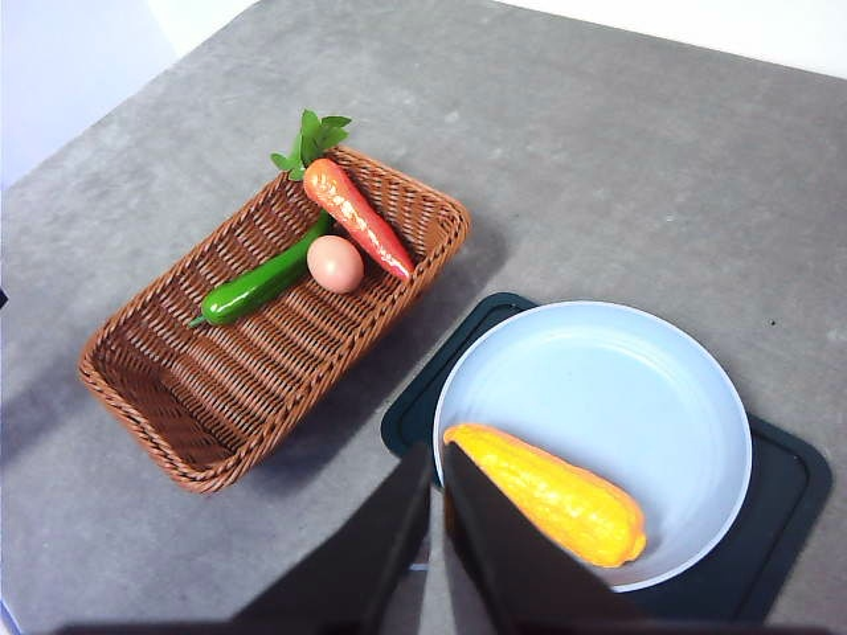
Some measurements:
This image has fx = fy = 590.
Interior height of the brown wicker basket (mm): 54
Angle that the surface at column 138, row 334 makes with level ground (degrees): 75
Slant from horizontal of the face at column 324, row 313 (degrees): 1
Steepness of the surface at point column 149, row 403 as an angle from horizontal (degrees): 70
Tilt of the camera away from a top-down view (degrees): 36
